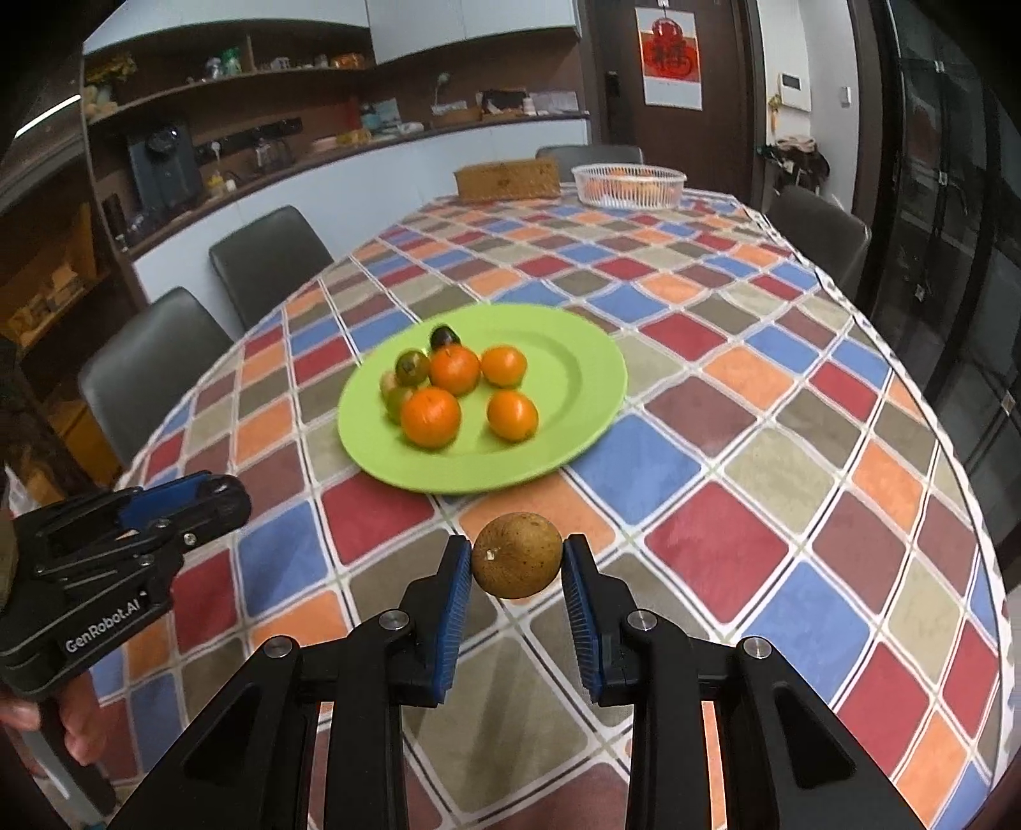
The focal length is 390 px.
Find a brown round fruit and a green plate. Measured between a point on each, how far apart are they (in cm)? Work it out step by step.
Brown round fruit: at (519, 554), depth ≈ 10.8 cm
Green plate: at (575, 384), depth ≈ 28.2 cm
Offset across the image ≈ 8.4 cm
Depth offset = 28.2 - 10.8 = 17.4 cm
Distance = √(offset across the image² + depth offset²) = √(8.4² + 17.4²) = 19.3 cm
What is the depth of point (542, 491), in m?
0.23
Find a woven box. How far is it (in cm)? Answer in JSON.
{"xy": [508, 179], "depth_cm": 79.6}
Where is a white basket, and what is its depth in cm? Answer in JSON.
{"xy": [629, 184], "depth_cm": 65.5}
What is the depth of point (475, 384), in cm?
29.2
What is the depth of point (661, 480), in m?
0.23
